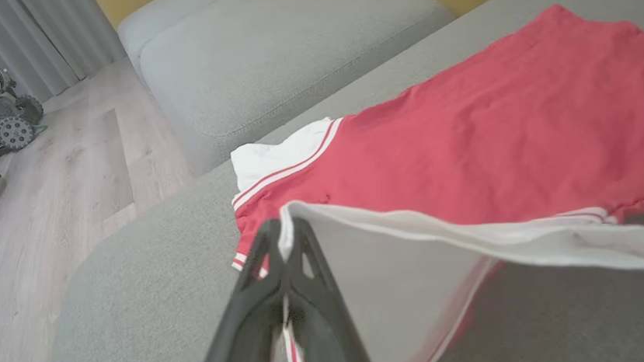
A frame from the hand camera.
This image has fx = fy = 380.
[INFO] real distance the spot at (140, 206) to the spot at (274, 256): 126.4 cm
[INFO] the spot at (77, 282)–the spot at (627, 161) distance: 55.1 cm
[INFO] camera-to-spot at (183, 266) distance: 35.7 cm
[INFO] line length the spot at (183, 266) to the spot at (485, 95): 33.4 cm
[INFO] estimated depth of the spot at (485, 95): 38.2 cm
[INFO] farther object (the spot at (140, 206) | the spot at (588, 322)): The spot at (140, 206)
[INFO] the spot at (274, 256) depth (from camera): 8.8 cm
[INFO] which farther the spot at (77, 282) vs the spot at (627, 161): The spot at (77, 282)
